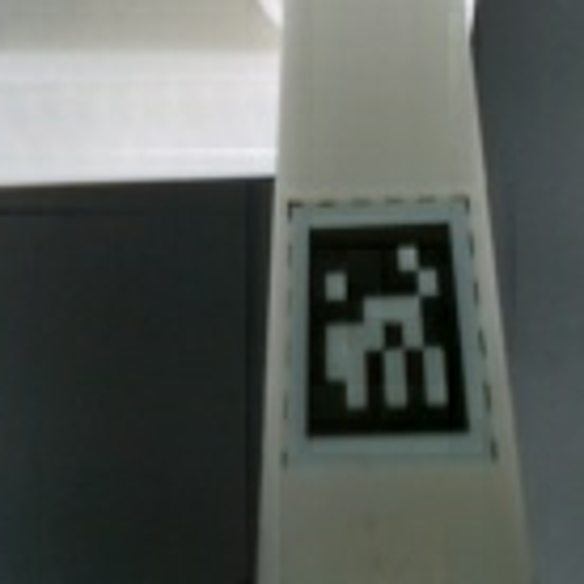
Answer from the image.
- Is the camera closer to pixel column 564, row 65 than to pixel column 171, row 315?
1) Yes
2) No
- 1) Yes
- Quick one: depth of pixel column 23, row 48?
1) 46.7 centimetres
2) 20.1 centimetres
3) 30.6 centimetres
4) 71.2 centimetres
- 2) 20.1 centimetres
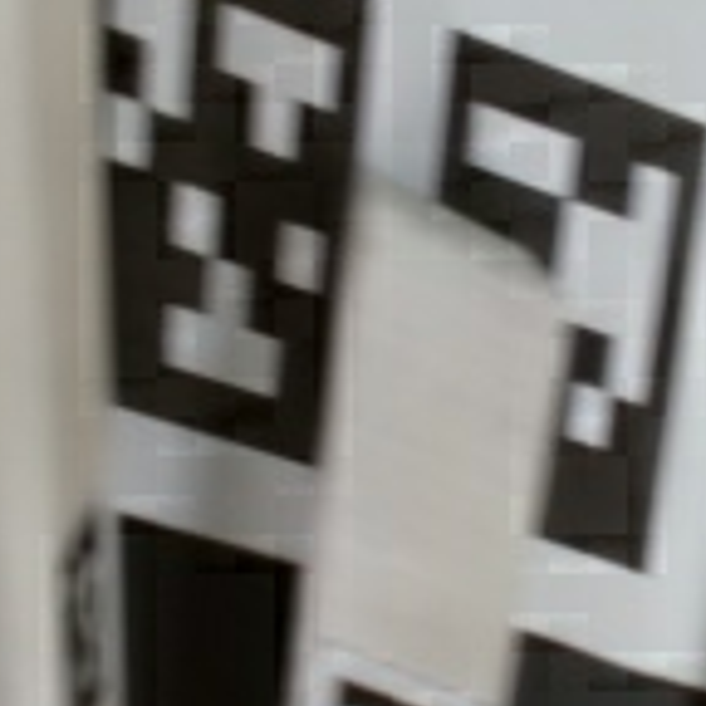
- Quick one: depth of the marker board at pixel column 237, row 164?
1) 23.8 centimetres
2) 13.7 centimetres
3) 41.3 centimetres
- 2) 13.7 centimetres
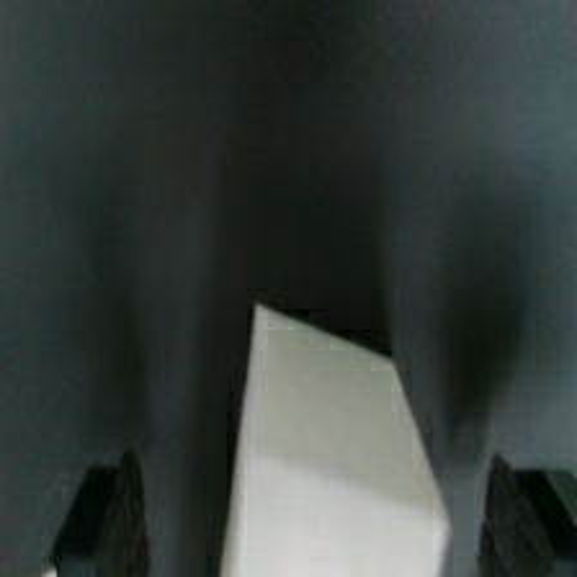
- Quick one: depth of pixel column 171, row 253?
1) 4.3 centimetres
2) 8.4 centimetres
3) 16.3 centimetres
- 2) 8.4 centimetres
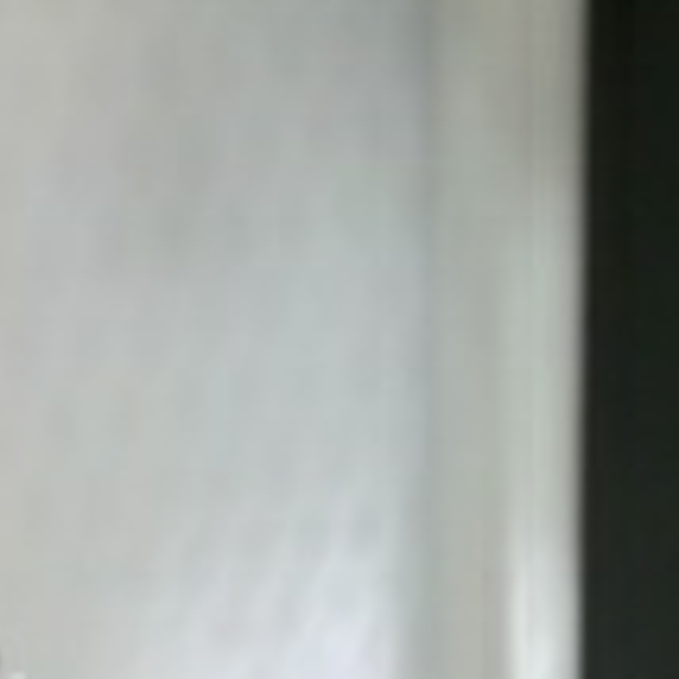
- Quick one: depth of pixel column 428, row 529?
1) 20.2 centimetres
2) 12.7 centimetres
- 2) 12.7 centimetres
